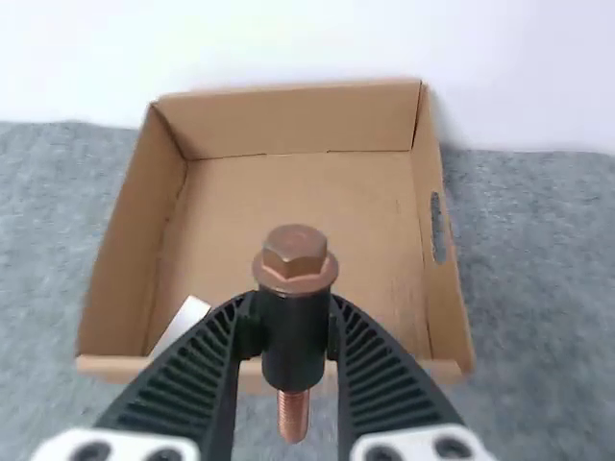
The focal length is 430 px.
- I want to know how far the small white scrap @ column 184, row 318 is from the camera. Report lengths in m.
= 0.294
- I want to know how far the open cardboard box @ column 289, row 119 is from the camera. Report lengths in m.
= 0.330
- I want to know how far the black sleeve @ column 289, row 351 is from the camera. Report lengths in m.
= 0.118
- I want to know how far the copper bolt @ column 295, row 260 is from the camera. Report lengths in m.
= 0.106
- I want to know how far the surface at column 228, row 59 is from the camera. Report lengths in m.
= 0.314
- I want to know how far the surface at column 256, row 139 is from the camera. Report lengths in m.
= 0.346
